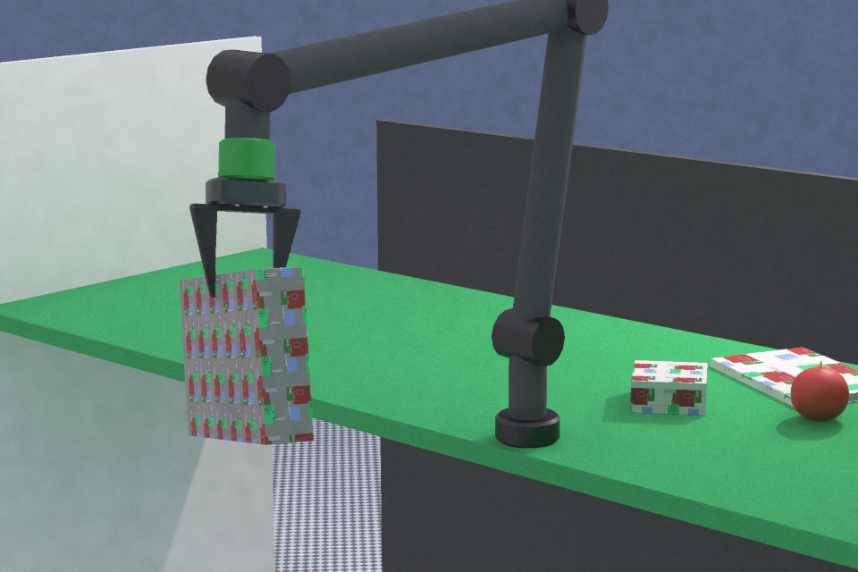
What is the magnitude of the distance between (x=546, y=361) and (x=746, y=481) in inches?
12.23

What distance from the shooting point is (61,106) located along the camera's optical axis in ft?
10.94

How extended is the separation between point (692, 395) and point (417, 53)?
0.69m

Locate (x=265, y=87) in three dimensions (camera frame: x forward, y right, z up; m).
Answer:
(2.111, -0.186, 0.226)

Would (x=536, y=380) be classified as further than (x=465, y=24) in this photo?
Yes

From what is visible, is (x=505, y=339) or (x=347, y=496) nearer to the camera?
(x=505, y=339)

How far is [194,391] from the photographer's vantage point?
2.21 metres

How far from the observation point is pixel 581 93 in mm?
5909

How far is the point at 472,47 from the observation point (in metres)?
2.33

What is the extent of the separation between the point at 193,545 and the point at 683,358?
1.27 m

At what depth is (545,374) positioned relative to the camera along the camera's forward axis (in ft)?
8.19

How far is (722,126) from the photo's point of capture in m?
6.01

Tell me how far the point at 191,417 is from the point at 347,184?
143.74 inches

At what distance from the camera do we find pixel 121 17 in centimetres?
561.0

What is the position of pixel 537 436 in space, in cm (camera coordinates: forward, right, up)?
(248.1, 14.5, -20.1)

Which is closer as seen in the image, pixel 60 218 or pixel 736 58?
pixel 60 218

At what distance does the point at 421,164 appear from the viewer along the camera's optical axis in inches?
154.14

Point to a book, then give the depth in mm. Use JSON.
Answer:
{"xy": [780, 370], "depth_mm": 2802}
